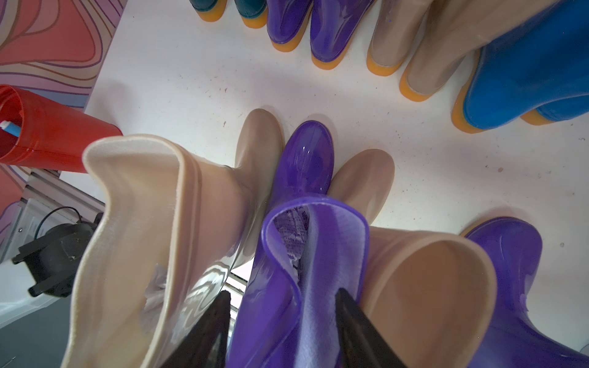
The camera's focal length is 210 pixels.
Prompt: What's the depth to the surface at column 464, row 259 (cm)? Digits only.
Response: 8.8

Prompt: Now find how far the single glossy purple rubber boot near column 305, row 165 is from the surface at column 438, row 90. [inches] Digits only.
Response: 9.4

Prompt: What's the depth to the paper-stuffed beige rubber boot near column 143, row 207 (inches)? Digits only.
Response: 5.6

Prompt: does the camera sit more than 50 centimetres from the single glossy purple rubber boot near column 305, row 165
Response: No.

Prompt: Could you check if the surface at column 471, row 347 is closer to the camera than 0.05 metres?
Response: No.

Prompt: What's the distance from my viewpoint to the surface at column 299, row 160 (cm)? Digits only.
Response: 31.9

